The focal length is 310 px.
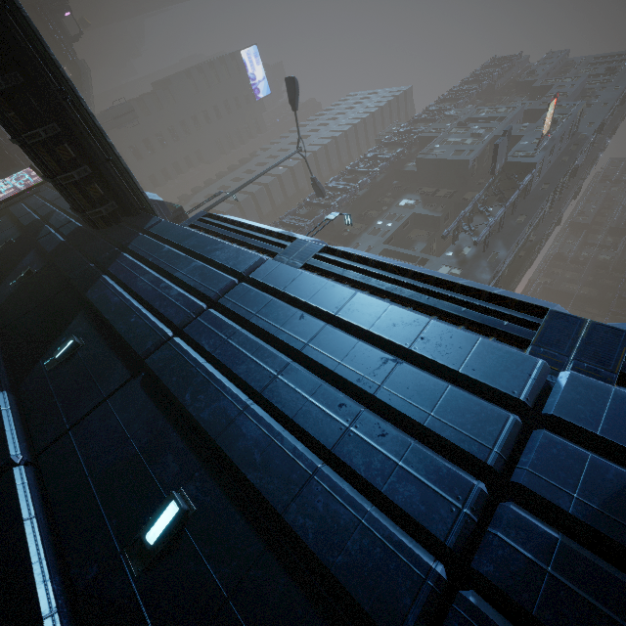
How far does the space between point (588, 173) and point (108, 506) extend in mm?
56458

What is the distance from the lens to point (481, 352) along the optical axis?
14.5 feet

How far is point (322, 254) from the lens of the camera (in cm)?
795

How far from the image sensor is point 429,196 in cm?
3494

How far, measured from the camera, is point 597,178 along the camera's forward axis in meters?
74.1

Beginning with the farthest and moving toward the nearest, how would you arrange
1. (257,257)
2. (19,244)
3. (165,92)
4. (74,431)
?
1. (165,92)
2. (19,244)
3. (257,257)
4. (74,431)

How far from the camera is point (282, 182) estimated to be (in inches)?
2080

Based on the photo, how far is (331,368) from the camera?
490cm

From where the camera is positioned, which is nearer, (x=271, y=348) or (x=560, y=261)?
(x=271, y=348)

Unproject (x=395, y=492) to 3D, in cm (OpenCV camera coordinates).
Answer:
(93, 201, 351)

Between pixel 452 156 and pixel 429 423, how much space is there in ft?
123

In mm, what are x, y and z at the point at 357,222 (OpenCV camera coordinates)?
(4994, -10153, 35125)

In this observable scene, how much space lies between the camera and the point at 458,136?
3672 cm

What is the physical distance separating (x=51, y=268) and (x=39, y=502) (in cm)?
962

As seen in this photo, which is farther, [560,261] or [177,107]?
[177,107]

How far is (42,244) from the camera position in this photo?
13.0 meters

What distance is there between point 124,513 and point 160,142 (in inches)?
3065

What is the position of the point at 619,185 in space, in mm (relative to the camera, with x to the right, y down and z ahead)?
(64414, -26814, 65750)

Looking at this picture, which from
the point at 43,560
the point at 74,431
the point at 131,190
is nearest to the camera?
the point at 43,560

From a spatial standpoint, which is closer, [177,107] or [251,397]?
[251,397]

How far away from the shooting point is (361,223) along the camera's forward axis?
3478 centimetres

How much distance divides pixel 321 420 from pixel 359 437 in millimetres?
586

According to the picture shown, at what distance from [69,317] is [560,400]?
1083 cm
